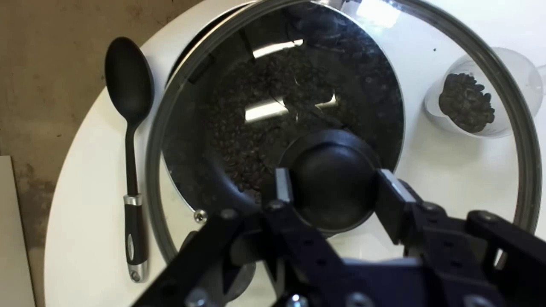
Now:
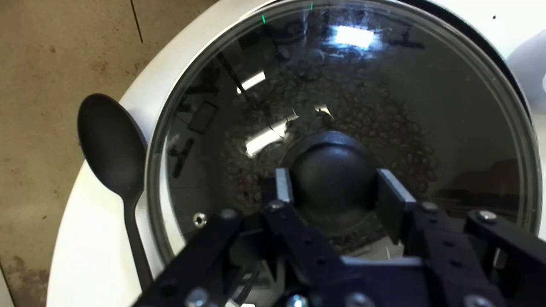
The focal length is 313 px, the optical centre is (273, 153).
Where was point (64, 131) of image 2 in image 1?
[91, 63]
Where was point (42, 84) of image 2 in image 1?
[80, 15]
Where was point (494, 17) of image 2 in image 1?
[434, 50]
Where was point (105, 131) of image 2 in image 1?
[125, 68]
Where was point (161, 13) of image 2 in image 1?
out of view
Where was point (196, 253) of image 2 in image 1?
on the gripper
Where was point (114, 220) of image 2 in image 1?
[118, 139]
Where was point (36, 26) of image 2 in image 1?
out of view
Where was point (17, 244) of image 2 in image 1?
[31, 153]
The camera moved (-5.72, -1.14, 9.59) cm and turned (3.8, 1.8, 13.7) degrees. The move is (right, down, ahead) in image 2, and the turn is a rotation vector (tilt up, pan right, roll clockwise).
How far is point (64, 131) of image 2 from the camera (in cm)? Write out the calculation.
Same point in image 1: (91, 63)
Lens distortion: small
Without the rotation = (91, 63) rotated by (-3.8, -1.8, -13.7) degrees = (66, 130)
Shift in x = 66 - 64 = 2 px, too small to triangulate
Estimated depth: about 121.5 cm
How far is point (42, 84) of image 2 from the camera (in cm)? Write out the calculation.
Same point in image 1: (80, 15)
Lens distortion: small
Without the rotation = (80, 15) rotated by (-3.8, -1.8, -13.7) degrees = (46, 86)
Shift in x = 46 - 42 = 4 px, too small to triangulate
Estimated depth: about 121.3 cm
